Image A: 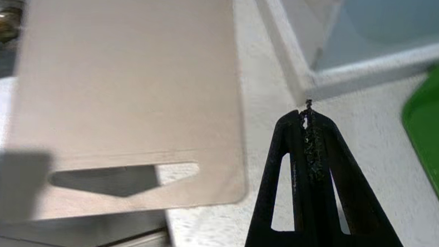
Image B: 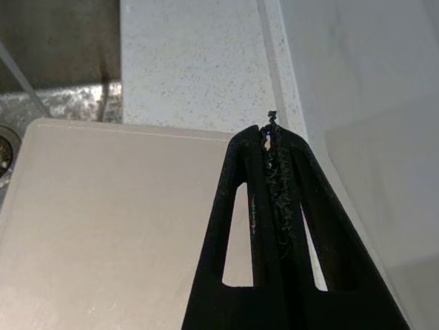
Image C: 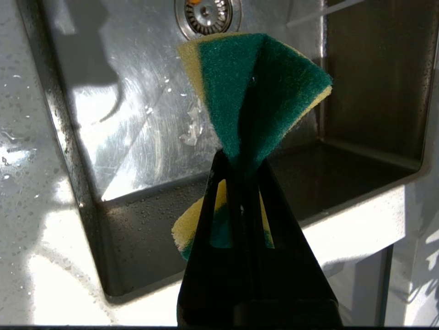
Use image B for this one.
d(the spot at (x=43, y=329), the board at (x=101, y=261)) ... 7.2cm
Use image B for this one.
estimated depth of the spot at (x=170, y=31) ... 52.2cm
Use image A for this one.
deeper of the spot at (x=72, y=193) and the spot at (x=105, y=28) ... The spot at (x=105, y=28)
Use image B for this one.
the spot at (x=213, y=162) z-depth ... 45.3cm
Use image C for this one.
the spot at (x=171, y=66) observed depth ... 46.7cm
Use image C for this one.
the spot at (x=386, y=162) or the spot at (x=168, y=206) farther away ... The spot at (x=386, y=162)
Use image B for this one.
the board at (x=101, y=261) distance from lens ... 41.8cm
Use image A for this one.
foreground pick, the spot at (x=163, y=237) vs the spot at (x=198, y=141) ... The spot at (x=198, y=141)
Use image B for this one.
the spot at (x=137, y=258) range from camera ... 41.8cm
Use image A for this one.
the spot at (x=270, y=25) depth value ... 42.5cm
